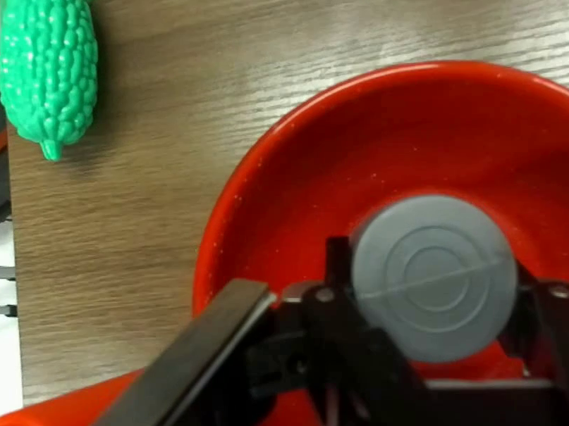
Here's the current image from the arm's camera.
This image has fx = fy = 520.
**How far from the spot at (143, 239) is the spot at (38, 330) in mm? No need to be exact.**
72 mm

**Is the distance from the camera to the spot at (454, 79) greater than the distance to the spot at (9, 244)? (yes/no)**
no

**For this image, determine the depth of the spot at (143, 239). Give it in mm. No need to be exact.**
252 mm

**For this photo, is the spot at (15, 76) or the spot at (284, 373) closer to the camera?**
the spot at (284, 373)

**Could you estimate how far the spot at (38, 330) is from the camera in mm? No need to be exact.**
265 mm

